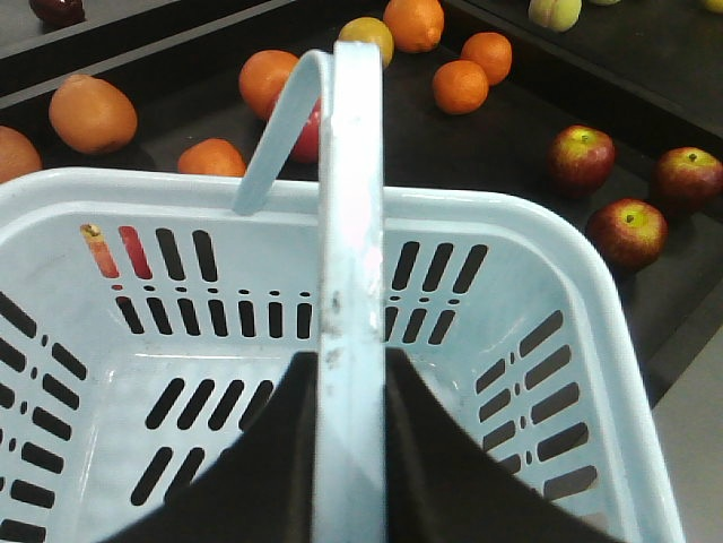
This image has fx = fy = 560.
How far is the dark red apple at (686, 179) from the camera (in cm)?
61.9
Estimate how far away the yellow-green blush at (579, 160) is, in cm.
62.2
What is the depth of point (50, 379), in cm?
29.4
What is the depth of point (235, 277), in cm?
28.8
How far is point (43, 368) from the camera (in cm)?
28.5
